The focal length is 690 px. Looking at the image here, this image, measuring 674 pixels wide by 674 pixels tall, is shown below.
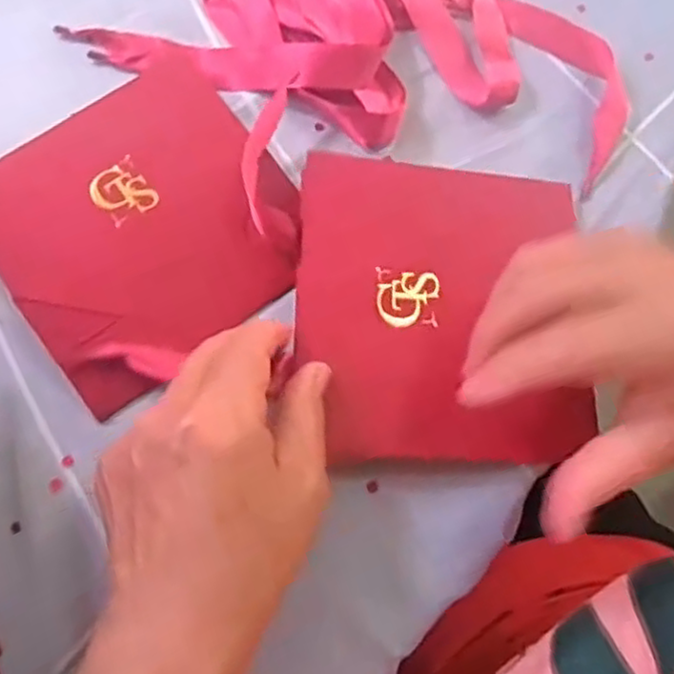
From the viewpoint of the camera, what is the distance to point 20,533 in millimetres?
313

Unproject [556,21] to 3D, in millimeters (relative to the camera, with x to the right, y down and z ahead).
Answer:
(125, -182, 373)

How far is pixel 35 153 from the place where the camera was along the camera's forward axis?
0.352 meters

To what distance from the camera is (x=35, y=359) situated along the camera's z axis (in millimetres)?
331

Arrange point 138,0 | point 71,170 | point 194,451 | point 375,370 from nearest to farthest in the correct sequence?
point 194,451 < point 375,370 < point 71,170 < point 138,0

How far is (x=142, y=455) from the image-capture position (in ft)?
0.799

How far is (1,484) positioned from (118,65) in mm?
223

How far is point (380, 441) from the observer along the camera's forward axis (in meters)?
0.299

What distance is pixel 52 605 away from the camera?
1.016 ft

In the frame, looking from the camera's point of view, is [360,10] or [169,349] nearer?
[169,349]

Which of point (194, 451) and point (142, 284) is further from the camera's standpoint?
point (142, 284)

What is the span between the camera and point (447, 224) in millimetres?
330

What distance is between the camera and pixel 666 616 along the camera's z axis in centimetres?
27.7

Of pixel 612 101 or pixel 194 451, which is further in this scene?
pixel 612 101

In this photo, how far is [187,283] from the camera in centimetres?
32.8

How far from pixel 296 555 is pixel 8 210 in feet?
0.715

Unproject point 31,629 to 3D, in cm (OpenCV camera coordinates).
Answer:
(-12.7, 11.9, 30.7)

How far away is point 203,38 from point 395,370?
21.7 centimetres

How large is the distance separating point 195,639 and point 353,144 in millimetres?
242

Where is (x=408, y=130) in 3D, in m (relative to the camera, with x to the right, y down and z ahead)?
(0.038, -0.113, 0.358)

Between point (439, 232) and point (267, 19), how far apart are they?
0.528 ft

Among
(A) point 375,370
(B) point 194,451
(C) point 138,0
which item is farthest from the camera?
(C) point 138,0

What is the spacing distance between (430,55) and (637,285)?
202 mm
